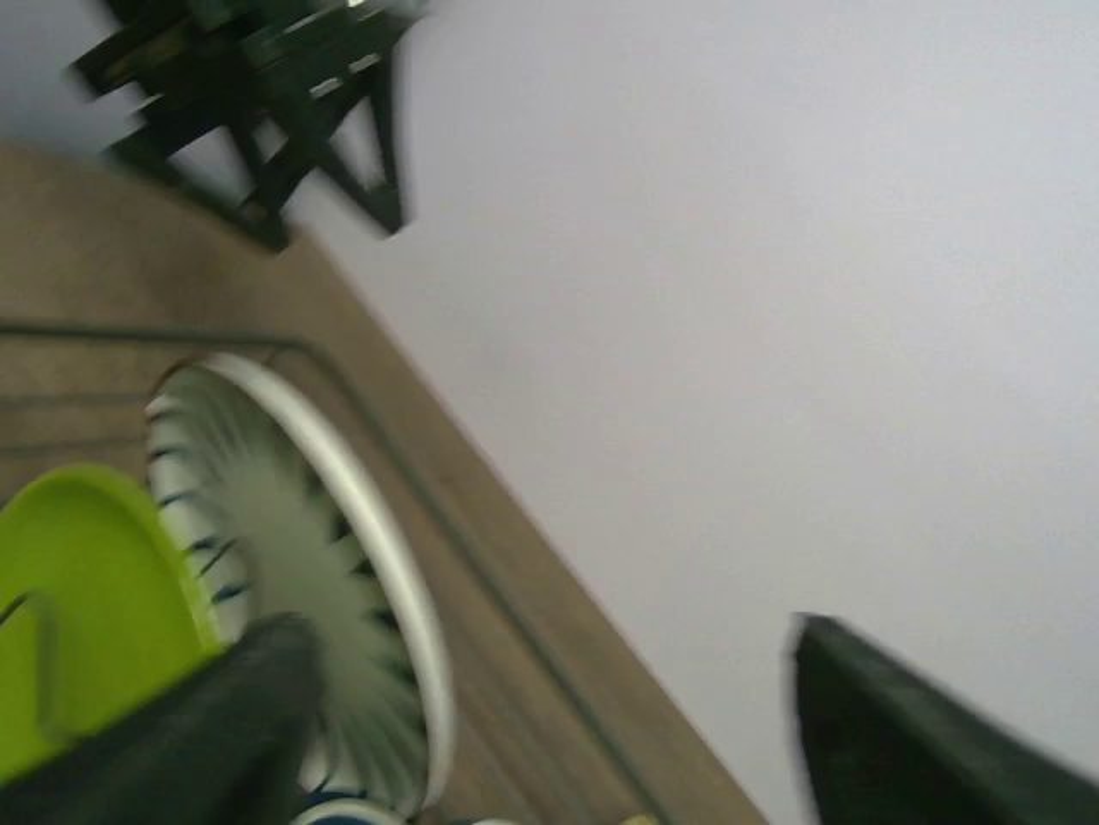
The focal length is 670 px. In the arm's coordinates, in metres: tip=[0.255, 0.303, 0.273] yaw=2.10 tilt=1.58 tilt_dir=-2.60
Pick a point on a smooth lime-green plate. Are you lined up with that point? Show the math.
Smooth lime-green plate: pixel (86, 542)
Spot straight below the gripper: below the picture
Gap right in the picture ≈ -0.081 m
Gap up in the picture ≈ 0.110 m
Picture right, in the arm's axes = (cos(yaw), sin(yaw)) = (cos(2.10), sin(2.10)) = (-0.505, 0.863)
Picture up, in the arm's axes = (-sin(yaw), cos(yaw)) = (-0.863, -0.505)
Move = gap right * picture right + gap up * picture up = -0.081 * (-0.505, 0.863) + 0.110 * (-0.863, -0.505) = (-0.054, -0.125) m
Goal = tip + move = (0.255, 0.303) + (-0.054, -0.125) = (0.201, 0.178) m
Distance to move = sqrt((-0.054)^2 + (-0.125)^2) = 0.136 m
Lined up (within 0.02 m)? 0.136 >= 0.02, so no
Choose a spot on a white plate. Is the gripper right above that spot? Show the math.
White plate: pixel (284, 525)
Spot straight below the gripper: below the picture
Gap right in the picture ≈ -0.031 m
Gap up in the picture ≈ 0.142 m
Picture right, in the arm's axes = (cos(yaw), sin(yaw)) = (cos(2.10), sin(2.10)) = (-0.505, 0.863)
Picture up, in the arm's axes = (-sin(yaw), cos(yaw)) = (-0.863, -0.505)
Move = gap right * picture right + gap up * picture up = -0.031 * (-0.505, 0.863) + 0.142 * (-0.863, -0.505) = (-0.107, -0.098) m
Goal = tip + move = (0.255, 0.303) + (-0.107, -0.098) = (0.148, 0.205) m
Distance to move = sqrt((-0.107)^2 + (-0.098)^2) = 0.145 m
Lined up (within 0.02 m)? 0.145 >= 0.02, so no
